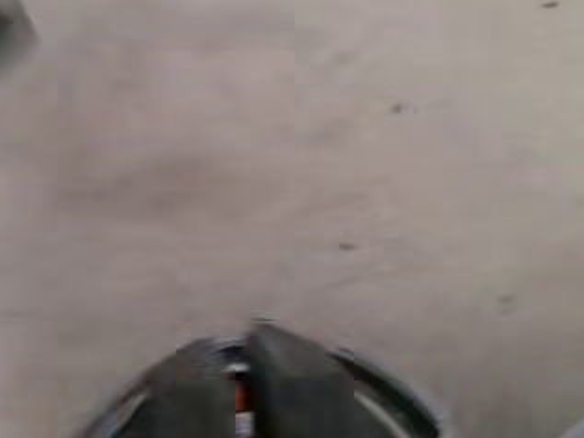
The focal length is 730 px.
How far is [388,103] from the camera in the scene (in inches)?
9.69

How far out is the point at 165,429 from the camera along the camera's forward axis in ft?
0.234

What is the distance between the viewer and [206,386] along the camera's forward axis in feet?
0.262

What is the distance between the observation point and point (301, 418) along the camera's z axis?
7.1 cm

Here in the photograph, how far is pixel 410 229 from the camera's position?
0.217m

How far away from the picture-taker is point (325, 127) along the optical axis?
24.2cm

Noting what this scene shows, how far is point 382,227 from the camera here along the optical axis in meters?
0.218

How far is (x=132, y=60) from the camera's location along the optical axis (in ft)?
0.860

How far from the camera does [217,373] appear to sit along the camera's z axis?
84 millimetres
